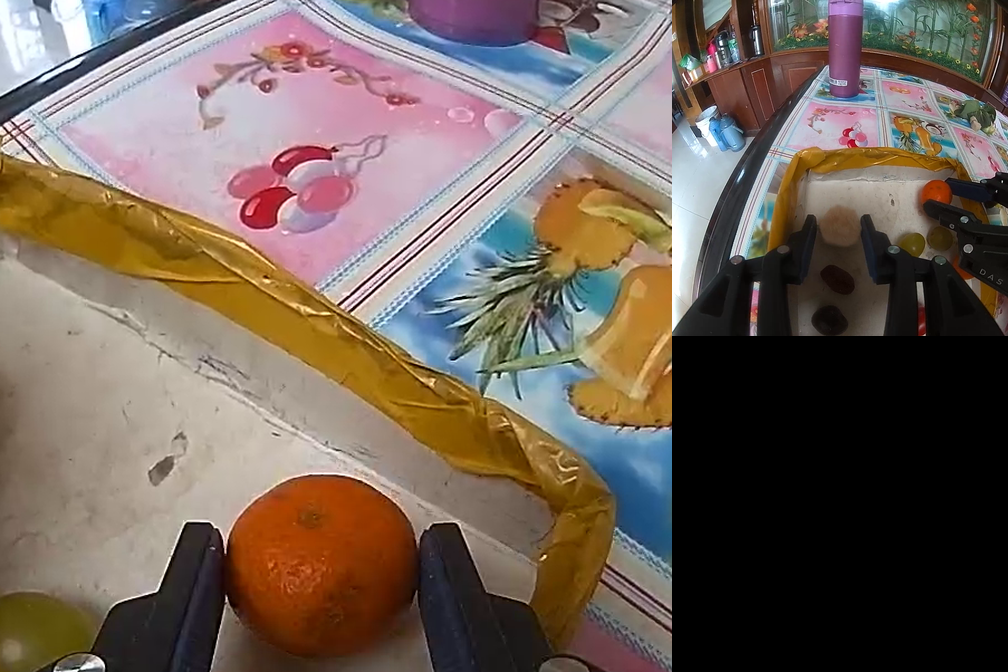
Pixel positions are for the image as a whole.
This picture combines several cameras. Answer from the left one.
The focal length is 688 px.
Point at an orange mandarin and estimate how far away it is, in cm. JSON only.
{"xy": [323, 564], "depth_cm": 10.7}
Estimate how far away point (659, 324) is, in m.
0.180
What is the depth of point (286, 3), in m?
0.284
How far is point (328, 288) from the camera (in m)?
0.189
